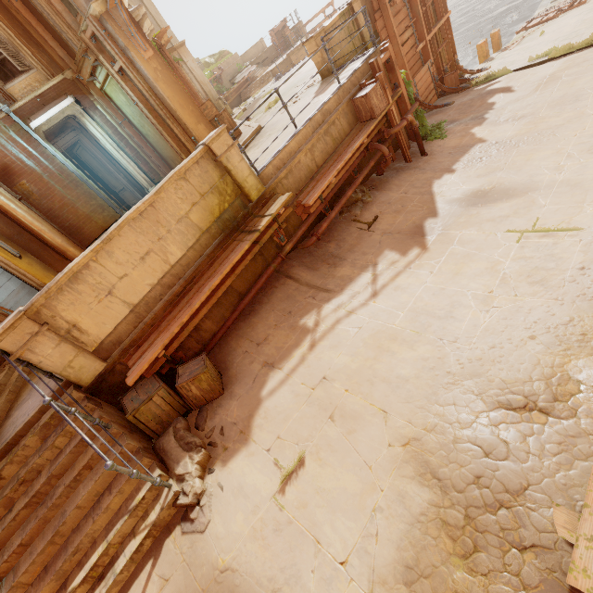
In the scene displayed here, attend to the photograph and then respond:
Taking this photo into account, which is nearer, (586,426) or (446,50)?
(586,426)

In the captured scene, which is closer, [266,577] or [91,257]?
[266,577]

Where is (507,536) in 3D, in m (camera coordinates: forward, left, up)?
(2.60, -1.85, -2.11)

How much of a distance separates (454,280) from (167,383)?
5.65 metres

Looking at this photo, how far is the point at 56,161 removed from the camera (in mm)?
9922

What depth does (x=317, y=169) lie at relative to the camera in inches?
301

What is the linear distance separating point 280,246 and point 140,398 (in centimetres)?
433

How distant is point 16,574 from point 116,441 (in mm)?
1861

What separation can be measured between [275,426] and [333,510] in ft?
4.46

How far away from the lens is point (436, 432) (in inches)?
137

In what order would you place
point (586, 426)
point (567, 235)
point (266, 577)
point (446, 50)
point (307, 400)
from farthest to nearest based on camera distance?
point (446, 50), point (567, 235), point (307, 400), point (266, 577), point (586, 426)

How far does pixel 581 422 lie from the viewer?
2.93m

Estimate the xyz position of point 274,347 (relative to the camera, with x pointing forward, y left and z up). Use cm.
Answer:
(564, 41, -98)

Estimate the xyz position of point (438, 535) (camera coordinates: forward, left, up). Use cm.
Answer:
(286, -137, -230)

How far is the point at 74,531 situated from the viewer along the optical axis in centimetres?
403

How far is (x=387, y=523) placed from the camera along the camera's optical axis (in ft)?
10.3

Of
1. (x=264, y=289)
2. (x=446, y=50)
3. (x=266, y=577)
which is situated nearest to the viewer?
(x=266, y=577)

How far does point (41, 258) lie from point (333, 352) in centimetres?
1072

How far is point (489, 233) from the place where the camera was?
578 centimetres

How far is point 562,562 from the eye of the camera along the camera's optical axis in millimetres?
2365

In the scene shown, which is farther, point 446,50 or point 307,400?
point 446,50

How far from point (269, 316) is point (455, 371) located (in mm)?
3620

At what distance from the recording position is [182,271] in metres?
5.91
